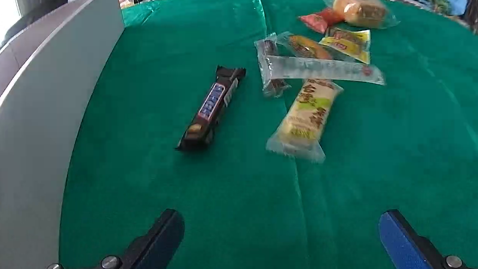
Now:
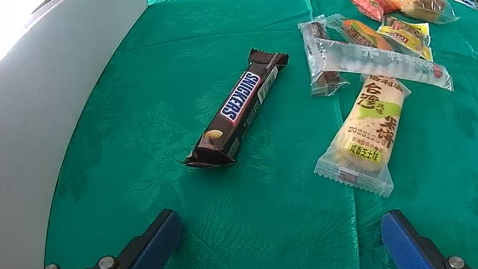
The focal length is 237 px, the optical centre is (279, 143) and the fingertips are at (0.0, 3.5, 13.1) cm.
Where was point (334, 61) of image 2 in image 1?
[279, 71]
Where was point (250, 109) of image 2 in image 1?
[219, 110]
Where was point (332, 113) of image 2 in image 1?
[279, 109]
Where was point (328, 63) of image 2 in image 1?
[274, 73]
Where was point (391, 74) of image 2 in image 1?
[325, 77]
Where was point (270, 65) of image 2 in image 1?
[232, 77]
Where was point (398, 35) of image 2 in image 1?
[338, 44]
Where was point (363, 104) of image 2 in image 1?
[300, 100]
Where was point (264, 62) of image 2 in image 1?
[227, 75]
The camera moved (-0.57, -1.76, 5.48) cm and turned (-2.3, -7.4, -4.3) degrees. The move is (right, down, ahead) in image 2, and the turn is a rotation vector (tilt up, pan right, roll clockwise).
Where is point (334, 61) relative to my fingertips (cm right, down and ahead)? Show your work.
In image 1: (279, 71)
Lens distortion: too large to triangulate
Depth: about 14.5 cm
Right of the camera: about 3.6 cm
Down from the camera: about -5.4 cm
Offset = (right, down, depth) - fingertips = (3.6, -5.4, 14.5) - (0.0, 3.5, 13.1) = (3.6, -8.9, 1.4) cm
Between the fingers? no
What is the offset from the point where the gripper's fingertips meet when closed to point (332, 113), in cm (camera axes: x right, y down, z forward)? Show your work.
In image 1: (279, 109)
Lens distortion: too large to triangulate
Depth: about 15.6 cm
Right of the camera = (x - centre x) * depth / focal length = (332 - 279) * 15.6 / 237 = 3.5 cm
Down from the camera = (y - centre y) * depth / focal length = (113 - 143) * 15.6 / 237 = -2.0 cm
Offset = (right, down, depth) - fingertips = (3.5, -2.0, 15.6) - (0.0, 3.5, 13.1) = (3.5, -5.5, 2.5) cm
Between the fingers? no
